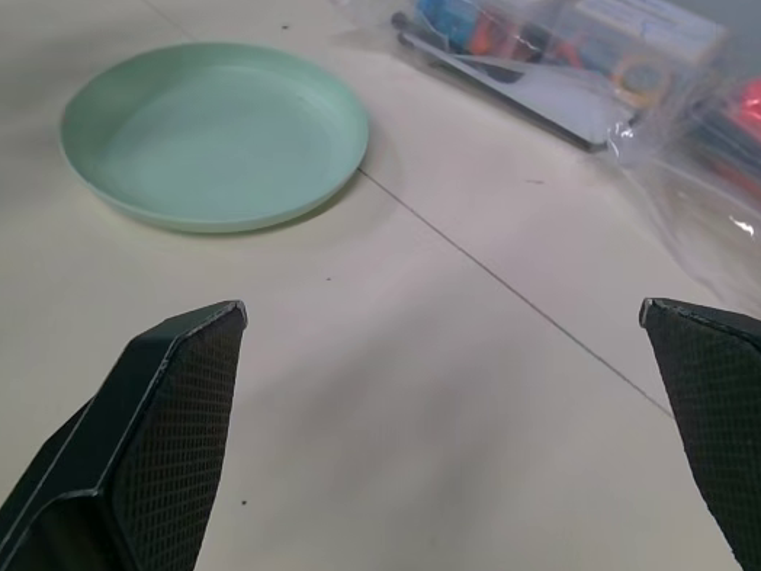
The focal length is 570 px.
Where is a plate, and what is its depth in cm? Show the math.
Location: (217, 137)
Edges: (61, 138), (368, 138)
Size in the image = 368 - 61 = 307 px
Actual size ≈ 19.6 cm
Distance from the camera = focal length · actual size / size in the image = 570 · 19.6 / 307 = 36.4 cm
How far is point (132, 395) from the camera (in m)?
0.066
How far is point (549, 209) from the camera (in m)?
0.384
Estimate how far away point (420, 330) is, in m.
0.305
